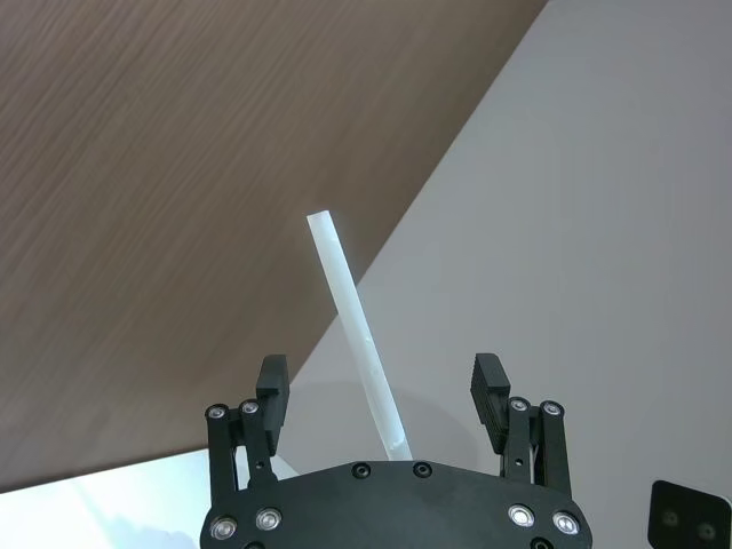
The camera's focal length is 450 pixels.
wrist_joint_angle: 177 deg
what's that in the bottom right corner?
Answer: It's a black, flat-looking piece with rounded corners, partly cut off by the frame, but I can't tell what it belongs to.
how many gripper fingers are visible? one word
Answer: Two
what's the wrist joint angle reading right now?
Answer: 177 deg
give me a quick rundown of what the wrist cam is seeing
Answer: A black gripper reaches in from the bottom edge, with a slim pale stick-like object showing between its open fingers. Behind it are a brown wood-grain surface and a plain grey one that meet along a diagonal edge. There's also a bright whitish patch in the bottom left and a black piece in the bottom right.
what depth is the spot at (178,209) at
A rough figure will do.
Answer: ~374 millimetres.
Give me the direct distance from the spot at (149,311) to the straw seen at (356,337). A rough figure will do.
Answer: ~320 millimetres.
